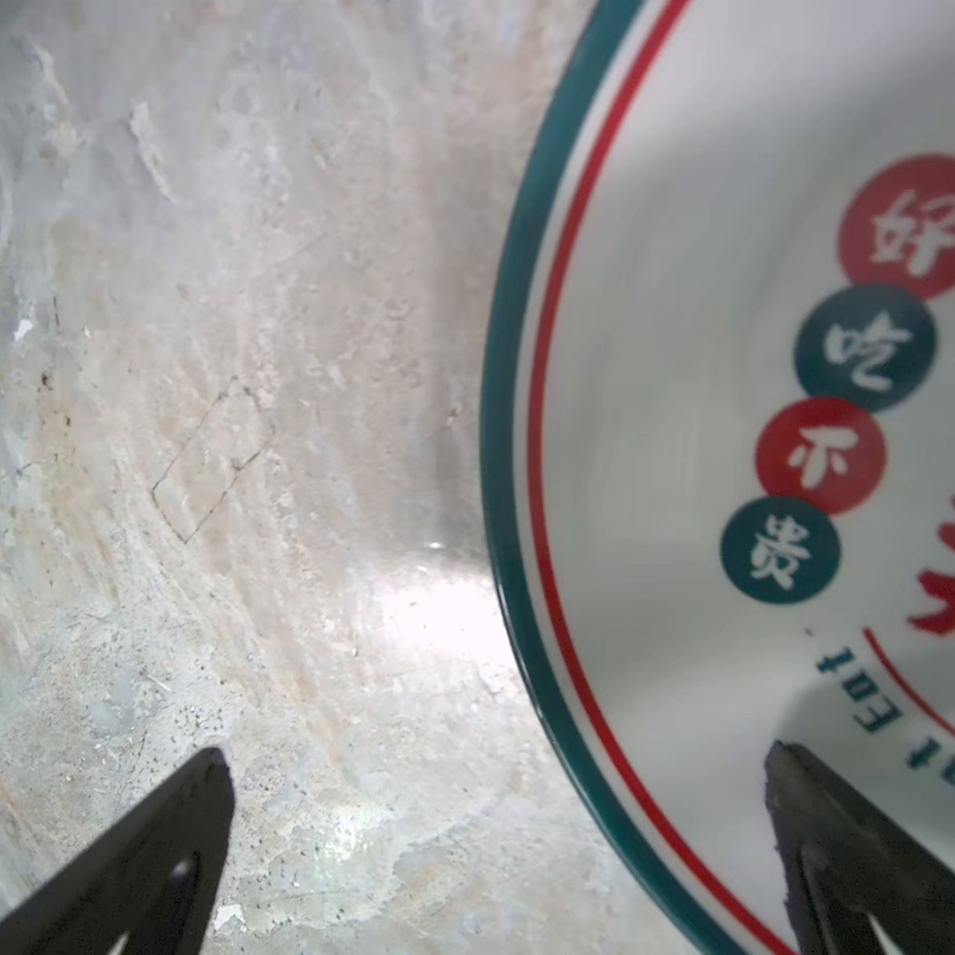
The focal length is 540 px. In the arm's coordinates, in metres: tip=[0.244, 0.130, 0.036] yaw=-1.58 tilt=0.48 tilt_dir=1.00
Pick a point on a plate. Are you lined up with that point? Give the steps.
Plate: pixel (863, 352)
Spot straight below the gripper: (532, 699)
Gap right in the picture ~ 0.052 m
Gap up in the picture ~ 0.068 m
Picture right, in the arm's axes = (cos(yaw), sin(yaw)) = (cos(-1.58), sin(-1.58)) = (-0.009, -1.000)
Picture up, in the arm's axes = (-sin(yaw), cos(yaw)) = (1.000, -0.009)
Move = gap right * picture right + gap up * picture up = 0.052 * (-0.009, -1.000) + 0.068 * (1.000, -0.009) = (0.068, -0.053) m
Target = tip + move = (0.244, 0.130) + (0.068, -0.053) = (0.312, 0.077) m
Length of the move = sqrt(0.068**2 + (-0.053)**2) = 0.086 m
Lined up (within 0.02 m)? 0.086 >= 0.02, so no
